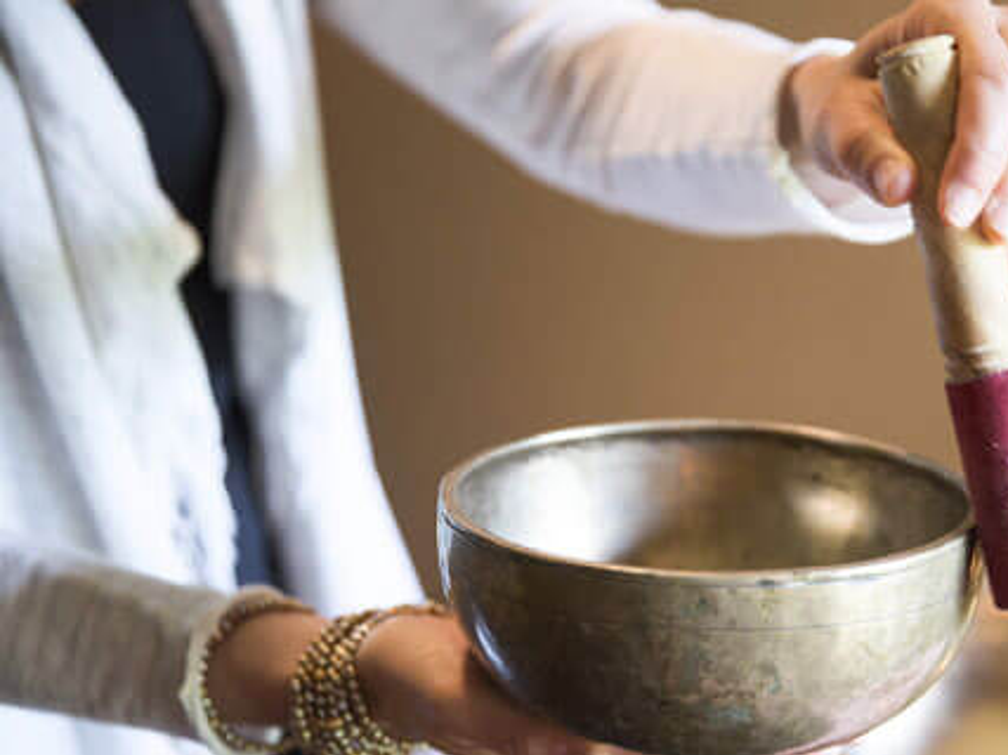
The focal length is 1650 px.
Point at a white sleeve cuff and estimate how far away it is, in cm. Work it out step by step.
Pixel: (827, 189)
Endpoints: (789, 60), (855, 241)
Size in pixels = √((855 - 789)² + (241 - 60)²) = 193 px
Physical size ≈ 8.8 cm
Distance from the camera = focal length · physical size / size in pixels = 1650 · 8.8 / 193 = 75.2 cm
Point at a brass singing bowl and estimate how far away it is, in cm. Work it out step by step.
Pixel: (709, 581)
Endpoints: (444, 567), (973, 595)
Size in pixels = √((973 - 444)² + (595 - 567)²) = 530 px
Physical size ≈ 17.7 cm
Distance from the camera = focal length · physical size / size in pixels = 1650 · 17.7 / 530 = 55.1 cm
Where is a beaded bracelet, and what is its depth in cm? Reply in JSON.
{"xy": [343, 701], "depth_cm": 65.8}
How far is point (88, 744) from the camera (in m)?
0.798
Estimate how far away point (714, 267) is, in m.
0.939
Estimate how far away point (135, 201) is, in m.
0.744
